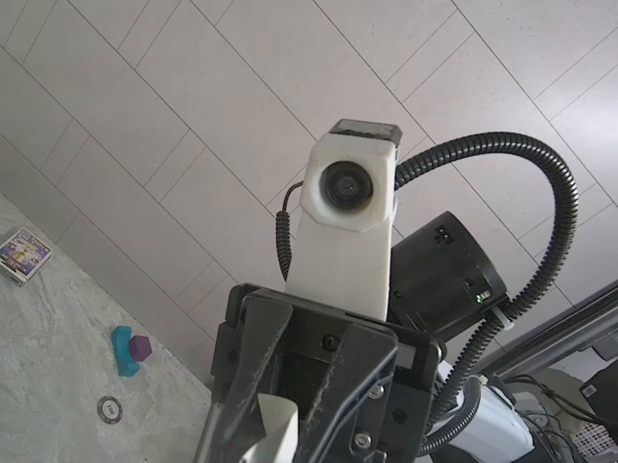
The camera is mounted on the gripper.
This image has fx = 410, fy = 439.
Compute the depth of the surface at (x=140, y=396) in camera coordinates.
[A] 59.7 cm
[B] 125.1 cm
[A]
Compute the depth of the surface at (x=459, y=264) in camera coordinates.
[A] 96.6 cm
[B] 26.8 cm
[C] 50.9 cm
[B]
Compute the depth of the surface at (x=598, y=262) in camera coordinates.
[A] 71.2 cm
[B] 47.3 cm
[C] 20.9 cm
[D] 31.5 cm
[A]
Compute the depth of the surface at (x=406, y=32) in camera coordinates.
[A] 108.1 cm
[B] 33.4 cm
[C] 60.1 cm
[C]
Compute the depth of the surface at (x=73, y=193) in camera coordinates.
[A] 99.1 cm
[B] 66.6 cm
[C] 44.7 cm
[B]
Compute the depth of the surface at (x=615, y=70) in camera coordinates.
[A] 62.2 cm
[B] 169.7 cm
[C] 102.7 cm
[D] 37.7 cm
[A]
